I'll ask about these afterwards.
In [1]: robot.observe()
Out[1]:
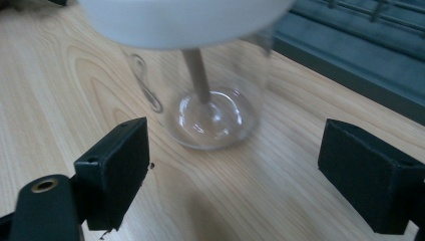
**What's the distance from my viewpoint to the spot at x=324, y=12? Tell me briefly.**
0.177 m from the camera.

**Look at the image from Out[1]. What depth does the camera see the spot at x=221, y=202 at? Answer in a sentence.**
It's about 0.123 m away.

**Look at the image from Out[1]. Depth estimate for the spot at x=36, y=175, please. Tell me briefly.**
About 0.144 m from the camera.

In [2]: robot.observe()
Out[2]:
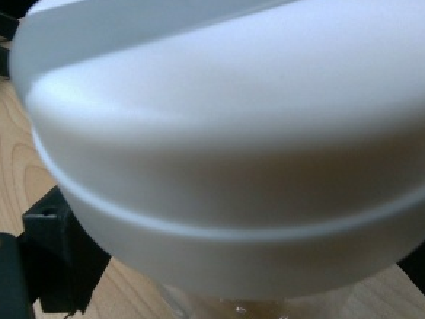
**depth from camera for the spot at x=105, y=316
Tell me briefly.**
0.131 m or so.

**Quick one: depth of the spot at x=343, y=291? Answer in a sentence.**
The camera is 0.127 m from the spot at x=343, y=291.

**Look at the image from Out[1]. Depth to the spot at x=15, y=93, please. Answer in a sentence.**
The camera is 0.194 m from the spot at x=15, y=93.

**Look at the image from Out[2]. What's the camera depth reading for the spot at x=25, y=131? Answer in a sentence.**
The depth is 0.225 m.

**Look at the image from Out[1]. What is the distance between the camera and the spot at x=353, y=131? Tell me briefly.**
0.078 m or so.

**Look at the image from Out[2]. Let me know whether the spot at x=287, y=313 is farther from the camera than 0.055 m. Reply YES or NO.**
YES.

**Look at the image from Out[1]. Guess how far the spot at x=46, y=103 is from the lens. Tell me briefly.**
Close to 0.183 m.

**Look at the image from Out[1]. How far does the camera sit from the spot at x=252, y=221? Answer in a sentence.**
It's about 0.116 m away.

